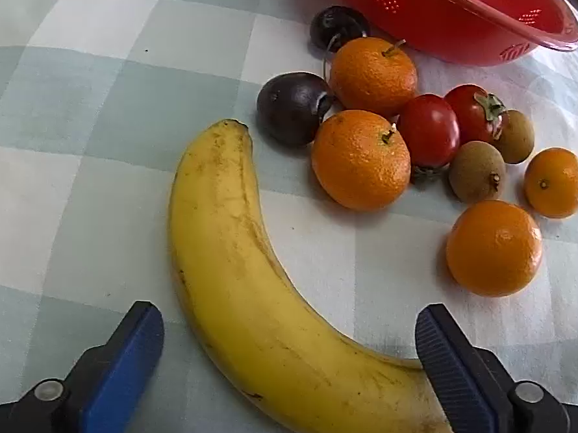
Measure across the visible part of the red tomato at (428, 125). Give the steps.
Physical size: about 3.2 cm
Opposite edges: (416, 97), (445, 165)
Size in the image = sqrt((445 - 416)^2 + (165 - 97)^2) = 74 px
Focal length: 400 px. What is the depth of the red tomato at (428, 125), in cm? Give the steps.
Distance = focal length * physical size / size in the image = 400 * 3.2 / 74 = 17.3 cm
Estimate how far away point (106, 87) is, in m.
0.160
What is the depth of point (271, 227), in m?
0.150
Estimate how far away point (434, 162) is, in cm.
16.5
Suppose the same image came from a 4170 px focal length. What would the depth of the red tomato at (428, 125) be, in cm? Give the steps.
Distance = focal length * physical size / size in the image = 4170 * 3.2 / 74 = 180.3 cm
